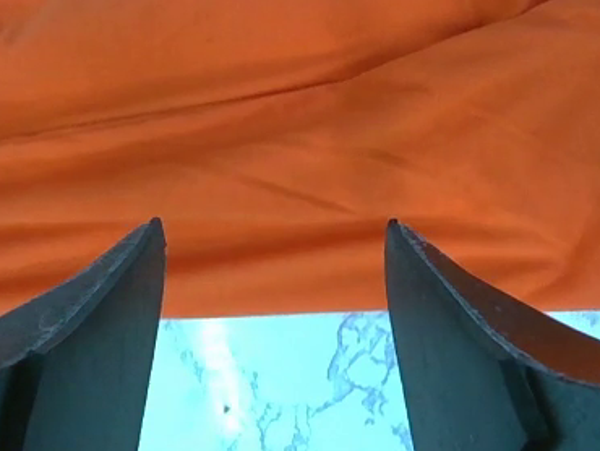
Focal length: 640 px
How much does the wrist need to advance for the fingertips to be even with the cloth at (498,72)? 10 cm.
